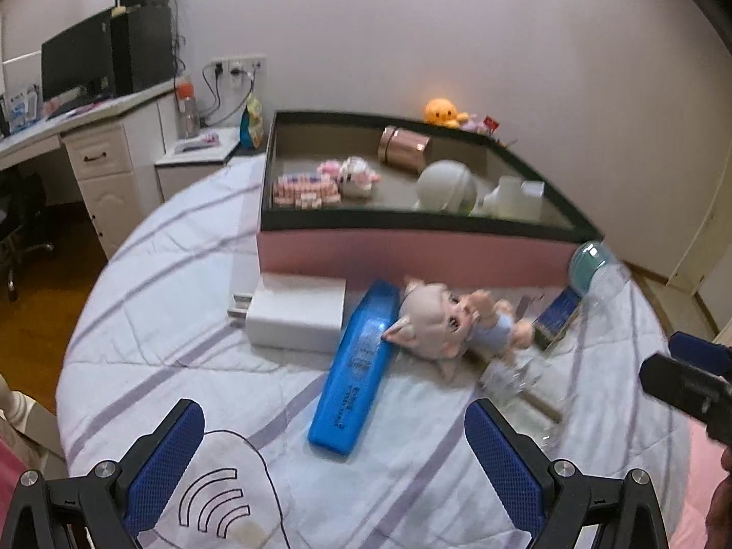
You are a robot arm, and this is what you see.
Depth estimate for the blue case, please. Approximately 15 centimetres.
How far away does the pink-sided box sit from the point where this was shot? That's 19 centimetres.
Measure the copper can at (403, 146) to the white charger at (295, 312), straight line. Around 25 centimetres, point to point.
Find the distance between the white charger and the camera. Somewhere near 16 centimetres.
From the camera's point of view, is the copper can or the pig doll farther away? It's the copper can.
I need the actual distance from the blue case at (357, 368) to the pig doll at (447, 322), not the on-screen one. I'd say 5 centimetres.
